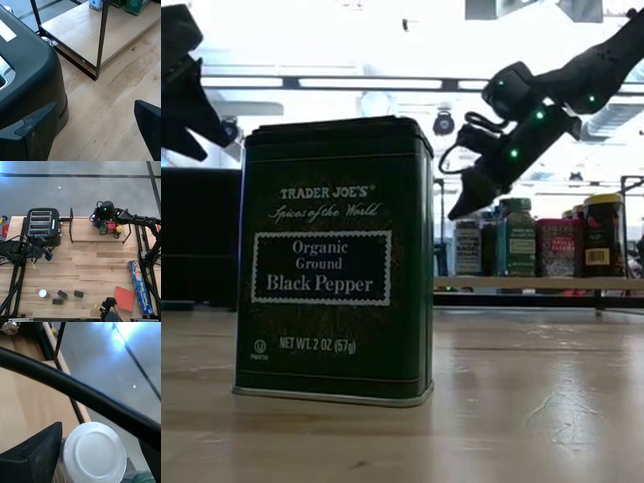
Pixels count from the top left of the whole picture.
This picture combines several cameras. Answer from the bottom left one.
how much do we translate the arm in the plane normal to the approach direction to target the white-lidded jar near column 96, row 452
Translate 0.2 in left and 0.0 in down.
